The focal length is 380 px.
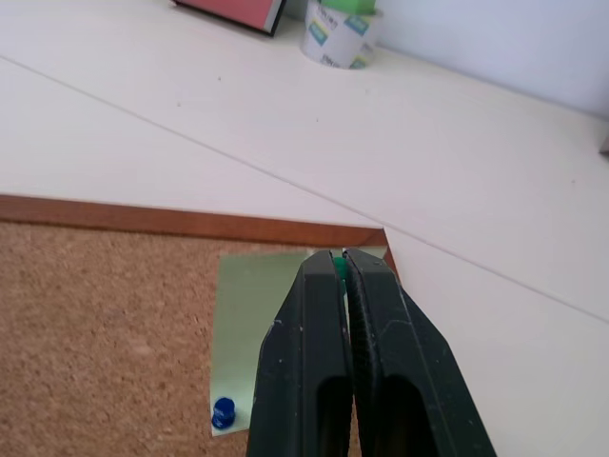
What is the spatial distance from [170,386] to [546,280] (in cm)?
21.8

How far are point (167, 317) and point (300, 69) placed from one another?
341 mm

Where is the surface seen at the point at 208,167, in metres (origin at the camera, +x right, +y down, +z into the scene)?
(-0.061, -0.041, 0.248)

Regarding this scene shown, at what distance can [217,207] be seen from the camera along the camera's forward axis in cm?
22.0

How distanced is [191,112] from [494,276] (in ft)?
0.81

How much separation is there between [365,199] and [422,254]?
55 mm

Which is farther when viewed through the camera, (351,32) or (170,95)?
(351,32)

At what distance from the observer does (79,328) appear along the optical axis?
13.8 centimetres

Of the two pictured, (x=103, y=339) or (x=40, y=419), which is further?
(x=103, y=339)

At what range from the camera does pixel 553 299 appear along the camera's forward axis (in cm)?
21.2

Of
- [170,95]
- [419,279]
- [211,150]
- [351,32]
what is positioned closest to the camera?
[419,279]

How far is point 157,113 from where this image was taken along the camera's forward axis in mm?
287

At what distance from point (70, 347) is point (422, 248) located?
185mm

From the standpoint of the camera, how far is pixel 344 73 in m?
0.43

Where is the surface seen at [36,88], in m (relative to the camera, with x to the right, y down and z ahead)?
(-0.204, -0.109, 0.283)

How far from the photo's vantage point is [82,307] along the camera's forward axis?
5.72 inches

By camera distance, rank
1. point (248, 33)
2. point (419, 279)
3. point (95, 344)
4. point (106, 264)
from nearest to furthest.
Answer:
point (95, 344)
point (106, 264)
point (419, 279)
point (248, 33)

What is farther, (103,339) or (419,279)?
(419,279)

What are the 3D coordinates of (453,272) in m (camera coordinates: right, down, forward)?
(0.088, 0.025, 0.215)

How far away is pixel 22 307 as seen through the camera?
140mm

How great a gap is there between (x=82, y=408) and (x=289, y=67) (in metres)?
0.38

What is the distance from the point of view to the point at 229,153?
0.26 metres

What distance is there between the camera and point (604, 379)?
17.6 cm
